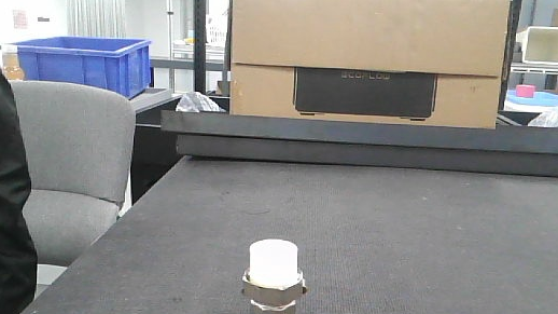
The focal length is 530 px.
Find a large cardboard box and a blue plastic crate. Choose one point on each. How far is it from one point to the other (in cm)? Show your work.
Large cardboard box: at (370, 54), depth ~ 85.6 cm
Blue plastic crate: at (89, 63), depth ~ 130.4 cm
Difference across the image ~ 61.5 cm
Depth difference = 130.4 - 85.6 = 44.8 cm
Total distance = sqrt(difference across the image**2 + depth difference**2) = sqrt(61.5**2 + 44.8**2) = 76.1 cm
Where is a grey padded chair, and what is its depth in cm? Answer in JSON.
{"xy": [68, 169], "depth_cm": 107.7}
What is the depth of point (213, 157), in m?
0.95
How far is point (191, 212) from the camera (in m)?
0.70
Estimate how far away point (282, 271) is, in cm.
36.2
